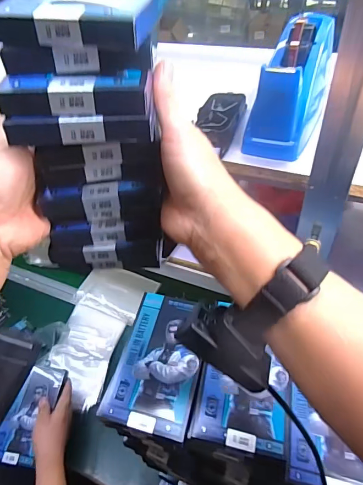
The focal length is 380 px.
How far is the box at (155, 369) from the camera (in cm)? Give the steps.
Edges: (174, 299), (139, 432)
Physical size ≈ 16.5 cm
Size in the image = √((174 - 139)² + (432 - 299)²) = 138 px
Depth = focal length · physical size / size in the image = 380 · 16.5 / 138 = 45.4 cm
